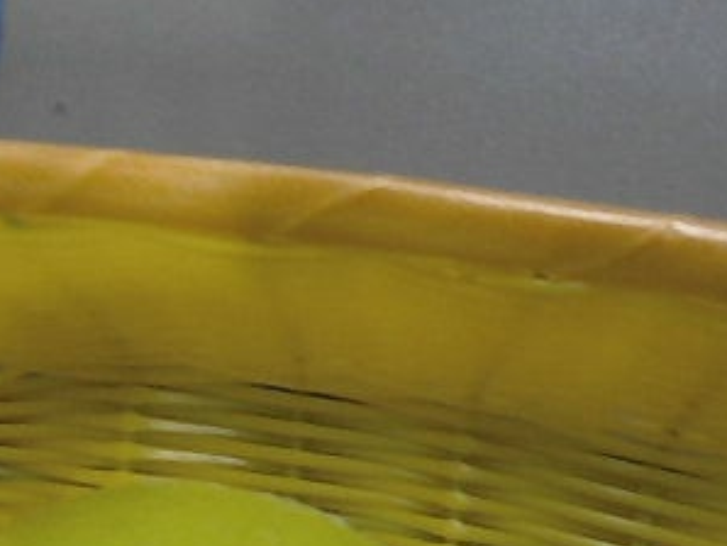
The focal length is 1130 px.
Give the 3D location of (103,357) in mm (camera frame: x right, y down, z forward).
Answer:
(-52, 17, 228)

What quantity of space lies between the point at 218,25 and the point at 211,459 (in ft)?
0.309

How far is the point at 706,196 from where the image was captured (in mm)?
235

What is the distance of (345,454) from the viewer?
229 millimetres

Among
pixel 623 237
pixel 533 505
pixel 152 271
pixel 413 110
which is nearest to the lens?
pixel 623 237

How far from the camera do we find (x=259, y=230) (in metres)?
0.177

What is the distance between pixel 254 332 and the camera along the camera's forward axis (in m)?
0.210

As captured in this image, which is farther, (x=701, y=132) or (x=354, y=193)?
(x=701, y=132)

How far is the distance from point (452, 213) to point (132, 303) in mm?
67

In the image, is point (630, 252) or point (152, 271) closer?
point (630, 252)

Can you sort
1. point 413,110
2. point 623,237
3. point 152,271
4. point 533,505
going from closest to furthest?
1. point 623,237
2. point 152,271
3. point 533,505
4. point 413,110

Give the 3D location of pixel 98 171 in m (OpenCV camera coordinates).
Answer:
(-0.041, -0.016, 0.178)

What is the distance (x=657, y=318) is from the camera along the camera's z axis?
178mm

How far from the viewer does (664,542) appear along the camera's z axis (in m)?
0.220

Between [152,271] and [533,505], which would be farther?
[533,505]

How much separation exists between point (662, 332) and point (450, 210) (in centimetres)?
4.2

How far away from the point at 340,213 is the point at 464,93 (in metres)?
0.080

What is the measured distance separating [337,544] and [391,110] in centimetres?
13.2

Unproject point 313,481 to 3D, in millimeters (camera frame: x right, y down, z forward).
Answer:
(-10, 43, 229)

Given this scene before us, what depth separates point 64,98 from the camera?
0.252 metres

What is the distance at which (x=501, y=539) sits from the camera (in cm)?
22.3

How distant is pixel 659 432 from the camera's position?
0.215 meters

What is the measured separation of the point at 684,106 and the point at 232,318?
0.105m
